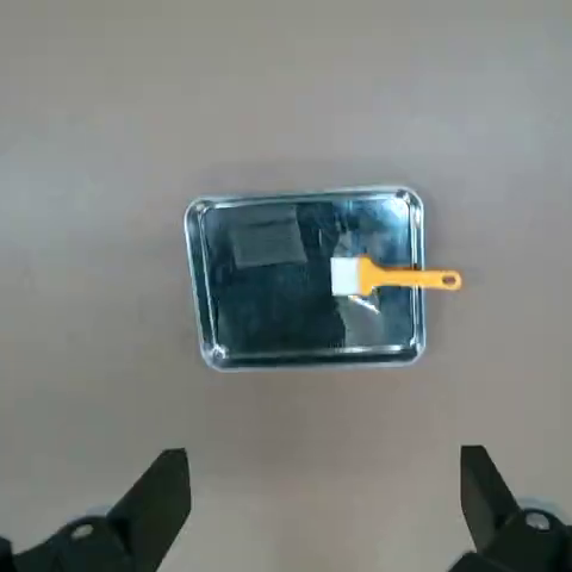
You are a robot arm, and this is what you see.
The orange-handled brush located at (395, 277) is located 37.7 centimeters from the end effector's fingertips.
